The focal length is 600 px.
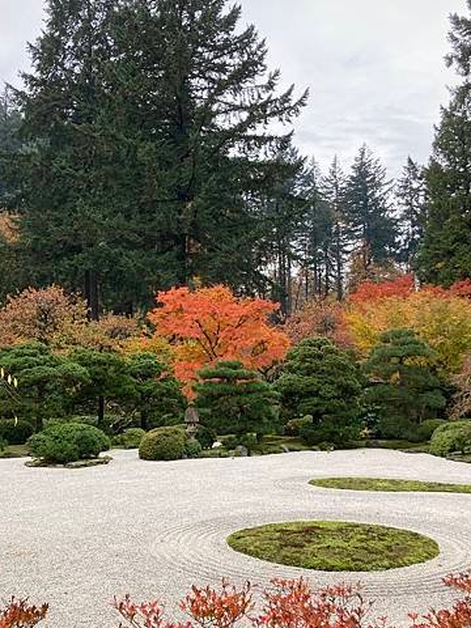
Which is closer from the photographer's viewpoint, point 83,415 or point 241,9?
point 83,415

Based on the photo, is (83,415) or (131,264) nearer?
(83,415)

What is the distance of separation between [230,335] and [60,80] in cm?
1483

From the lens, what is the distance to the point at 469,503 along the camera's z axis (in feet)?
23.5

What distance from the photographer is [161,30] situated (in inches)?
844

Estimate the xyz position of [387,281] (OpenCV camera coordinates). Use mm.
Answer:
(5391, -1128, 21373)

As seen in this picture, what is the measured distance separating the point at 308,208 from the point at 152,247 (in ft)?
19.0

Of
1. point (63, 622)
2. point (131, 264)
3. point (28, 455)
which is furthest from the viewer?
point (131, 264)

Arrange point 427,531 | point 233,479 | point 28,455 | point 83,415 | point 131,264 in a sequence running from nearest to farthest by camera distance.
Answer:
point 427,531
point 233,479
point 28,455
point 83,415
point 131,264

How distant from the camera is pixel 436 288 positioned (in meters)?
18.0

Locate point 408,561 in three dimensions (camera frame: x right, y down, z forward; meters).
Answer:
(1.39, 1.99, 4.79)

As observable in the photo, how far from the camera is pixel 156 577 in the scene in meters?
4.41

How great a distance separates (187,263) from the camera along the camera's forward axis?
808 inches

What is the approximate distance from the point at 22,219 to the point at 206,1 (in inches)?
408

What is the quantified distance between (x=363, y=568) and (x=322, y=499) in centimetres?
283

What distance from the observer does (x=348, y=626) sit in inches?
87.8

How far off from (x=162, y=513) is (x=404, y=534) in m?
2.58

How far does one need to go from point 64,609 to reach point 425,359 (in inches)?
469

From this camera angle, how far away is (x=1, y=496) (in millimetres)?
7620

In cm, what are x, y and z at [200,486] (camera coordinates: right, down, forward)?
(-49, 242, 834)

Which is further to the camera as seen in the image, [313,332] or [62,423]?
[313,332]

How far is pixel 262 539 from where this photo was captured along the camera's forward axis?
5.42 m

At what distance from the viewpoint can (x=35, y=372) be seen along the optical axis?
488 inches
